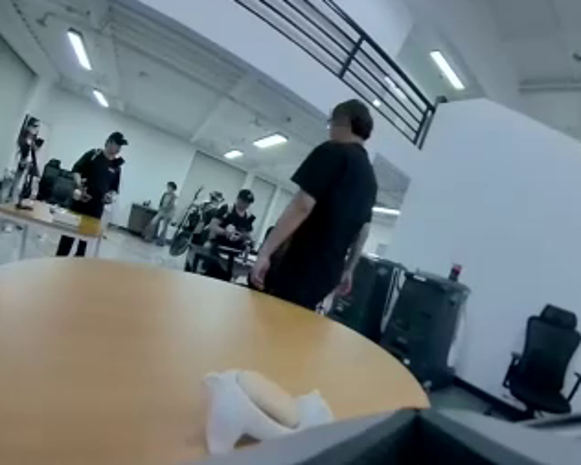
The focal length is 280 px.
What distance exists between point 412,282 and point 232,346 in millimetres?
1994

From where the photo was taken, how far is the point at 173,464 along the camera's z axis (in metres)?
0.221

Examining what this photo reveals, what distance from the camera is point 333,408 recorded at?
371 millimetres

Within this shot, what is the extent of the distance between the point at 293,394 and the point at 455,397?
7.576 feet

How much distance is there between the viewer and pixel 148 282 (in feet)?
2.466

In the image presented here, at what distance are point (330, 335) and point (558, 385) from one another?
2.149 metres

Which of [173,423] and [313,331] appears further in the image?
[313,331]

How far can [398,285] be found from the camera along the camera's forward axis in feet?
7.696

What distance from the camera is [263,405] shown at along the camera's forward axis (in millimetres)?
289

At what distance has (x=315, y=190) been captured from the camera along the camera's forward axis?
1.232 meters

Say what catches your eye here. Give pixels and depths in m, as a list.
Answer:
- office chair (545,357): 1.375 m
- soap (271,394): 0.303 m

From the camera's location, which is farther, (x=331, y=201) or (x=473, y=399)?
(x=473, y=399)

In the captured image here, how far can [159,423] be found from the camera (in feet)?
0.895

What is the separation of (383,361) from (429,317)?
166.0 centimetres

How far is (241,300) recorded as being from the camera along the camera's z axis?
82.8 cm

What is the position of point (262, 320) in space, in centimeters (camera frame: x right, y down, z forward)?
(-7.9, 21.8, 70.3)

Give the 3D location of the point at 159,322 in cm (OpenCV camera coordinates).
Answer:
(-25.8, 16.1, 53.3)

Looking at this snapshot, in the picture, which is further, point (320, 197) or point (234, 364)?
point (320, 197)
